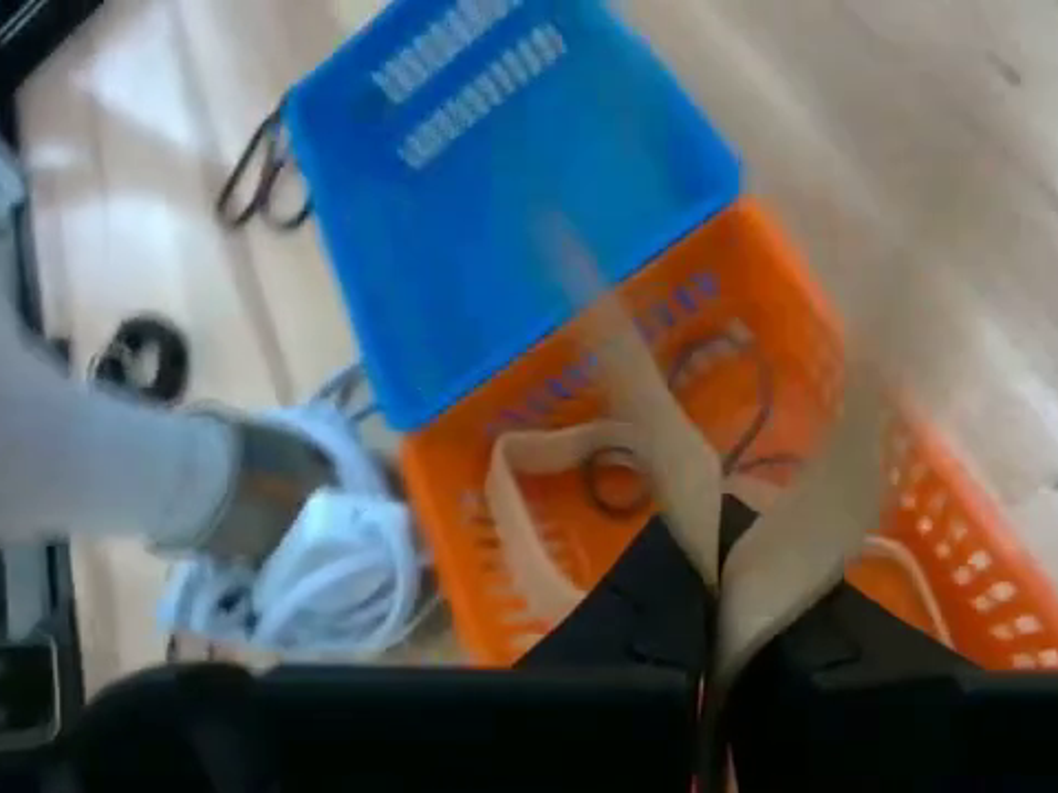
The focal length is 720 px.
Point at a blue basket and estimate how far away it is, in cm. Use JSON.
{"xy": [497, 117], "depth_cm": 28.6}
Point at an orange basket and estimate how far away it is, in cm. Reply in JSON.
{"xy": [728, 287], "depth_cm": 19.0}
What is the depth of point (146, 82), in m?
0.42
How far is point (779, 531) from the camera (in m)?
0.09
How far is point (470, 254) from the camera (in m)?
0.27
